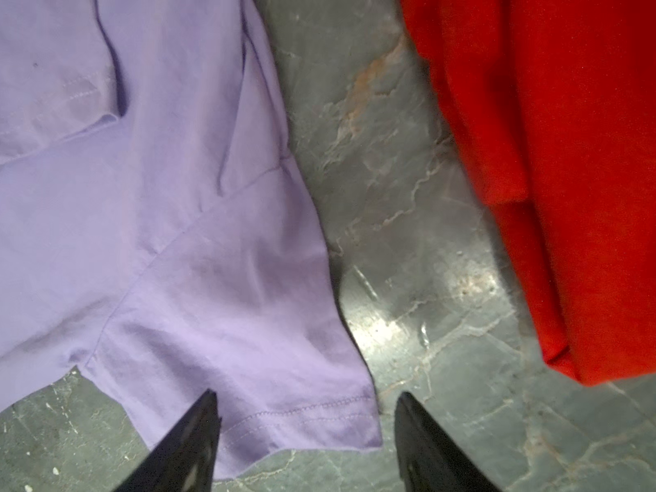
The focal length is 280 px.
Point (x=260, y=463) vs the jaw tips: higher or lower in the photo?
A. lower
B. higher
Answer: A. lower
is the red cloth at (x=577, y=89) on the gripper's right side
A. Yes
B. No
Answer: A. Yes
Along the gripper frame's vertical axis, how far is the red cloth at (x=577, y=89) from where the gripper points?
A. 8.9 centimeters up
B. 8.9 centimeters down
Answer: A. 8.9 centimeters up
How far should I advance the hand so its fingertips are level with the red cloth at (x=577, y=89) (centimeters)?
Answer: 1.3 centimeters
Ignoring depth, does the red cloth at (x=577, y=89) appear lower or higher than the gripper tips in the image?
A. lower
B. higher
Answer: B. higher
